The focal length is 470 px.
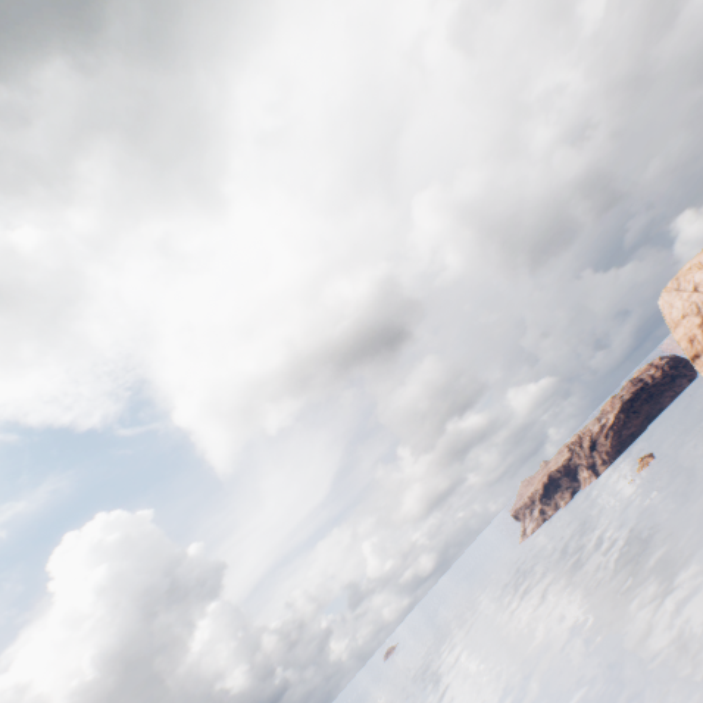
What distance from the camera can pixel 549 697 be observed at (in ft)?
233

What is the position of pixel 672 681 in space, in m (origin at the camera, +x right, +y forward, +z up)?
(35.49, 50.36, -36.88)

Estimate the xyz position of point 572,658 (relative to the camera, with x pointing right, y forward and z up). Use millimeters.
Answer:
(36508, 75225, -51218)

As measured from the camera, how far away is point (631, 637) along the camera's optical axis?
213 feet

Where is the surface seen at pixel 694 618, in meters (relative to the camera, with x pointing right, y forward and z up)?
(41.95, 56.25, -33.08)

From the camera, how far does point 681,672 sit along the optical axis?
5032 cm

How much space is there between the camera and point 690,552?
2766 inches

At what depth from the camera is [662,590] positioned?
224 ft

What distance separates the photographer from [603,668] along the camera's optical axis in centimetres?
6462

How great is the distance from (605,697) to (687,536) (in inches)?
1224

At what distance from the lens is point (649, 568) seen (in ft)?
255

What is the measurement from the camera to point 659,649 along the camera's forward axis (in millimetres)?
57123

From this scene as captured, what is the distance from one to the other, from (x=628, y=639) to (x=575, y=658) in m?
13.1

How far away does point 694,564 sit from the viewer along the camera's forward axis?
66407 millimetres
